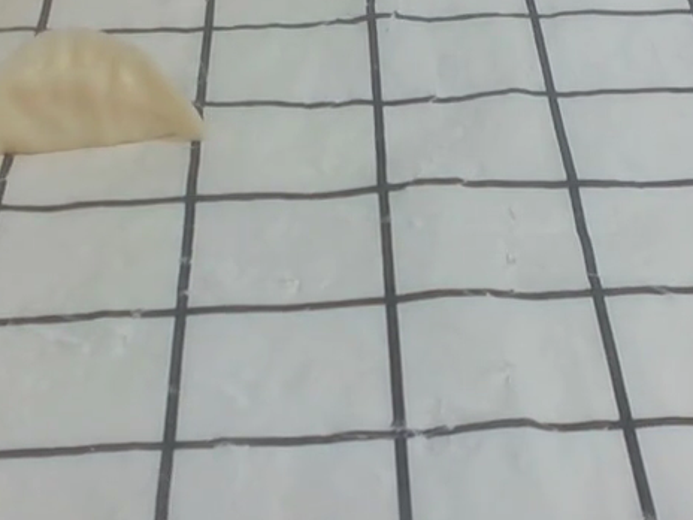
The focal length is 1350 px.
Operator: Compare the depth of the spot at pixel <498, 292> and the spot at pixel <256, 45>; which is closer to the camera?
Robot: the spot at pixel <498, 292>
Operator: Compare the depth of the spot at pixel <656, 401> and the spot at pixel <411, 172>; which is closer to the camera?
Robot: the spot at pixel <656, 401>
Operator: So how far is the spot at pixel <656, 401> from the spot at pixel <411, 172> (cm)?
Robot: 9.4 centimetres
